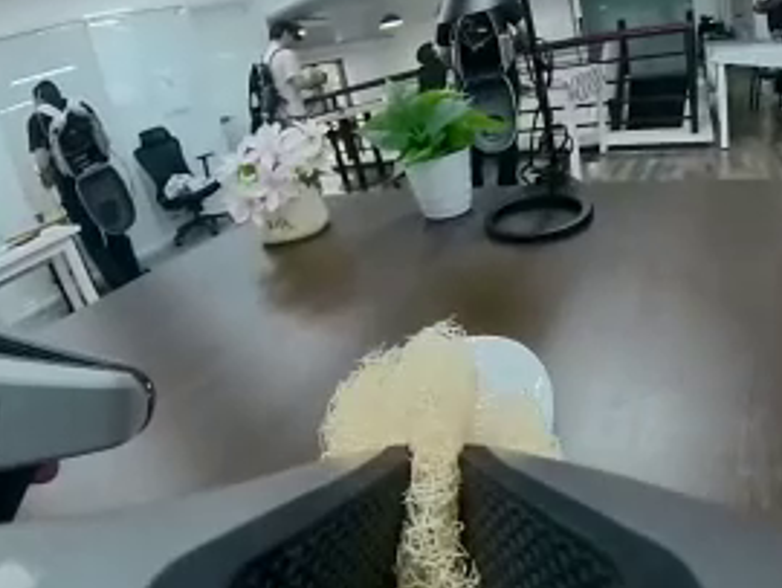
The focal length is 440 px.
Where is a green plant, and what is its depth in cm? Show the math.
Location: (415, 128)
Edge pixels: (400, 157), (461, 95)
Size in the image = √((461 - 400)² + (157 - 95)²) = 87 px
True size ≈ 12.2 cm
Depth = focal length · true size / size in the image = 440 · 12.2 / 87 = 61.7 cm
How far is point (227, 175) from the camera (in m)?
0.65
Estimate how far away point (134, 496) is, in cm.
24.0
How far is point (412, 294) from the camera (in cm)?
45.2
